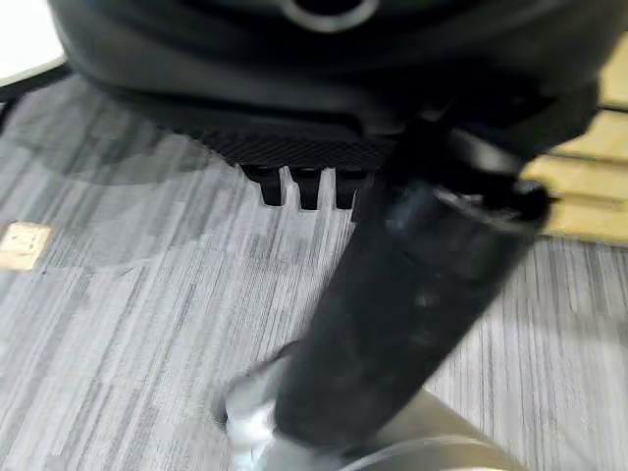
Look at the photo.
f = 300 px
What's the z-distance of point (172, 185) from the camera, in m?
Looks like 0.796 meters.
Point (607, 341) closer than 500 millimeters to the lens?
No.
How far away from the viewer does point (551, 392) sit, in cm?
That's 56.0 centimeters.
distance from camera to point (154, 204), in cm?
77.3 centimeters from the camera.
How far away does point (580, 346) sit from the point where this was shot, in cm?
59.3 centimeters, roughly.
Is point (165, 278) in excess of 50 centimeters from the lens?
Yes.
